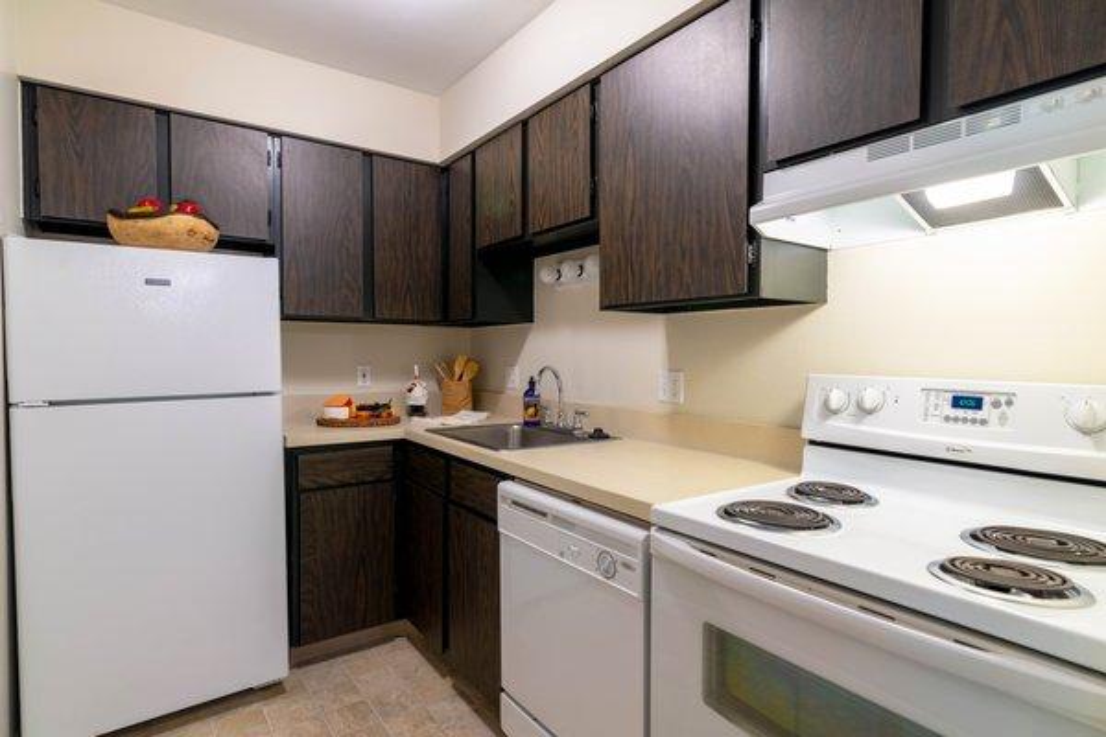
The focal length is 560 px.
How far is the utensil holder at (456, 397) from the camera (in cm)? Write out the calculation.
Edge pixels: (451, 379), (451, 415)
Real span ≈ 18.7 cm
Apparent span = 415 − 379 = 36 px
Depth = focal length × real span / apparent span = 560 × 18.7 / 36 = 290.9 cm
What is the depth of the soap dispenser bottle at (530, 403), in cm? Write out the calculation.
Edge pixels: (531, 375), (531, 426)
Real span ≈ 21.3 cm
Apparent span = 426 − 375 = 51 px
Depth = focal length × real span / apparent span = 560 × 21.3 / 51 = 233.9 cm
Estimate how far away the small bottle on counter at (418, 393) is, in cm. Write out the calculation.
Edge pixels: (417, 363), (417, 416)
Real span ≈ 26.3 cm
Apparent span = 416 − 363 = 53 px
Depth = focal length × real span / apparent span = 560 × 26.3 / 53 = 277.9 cm
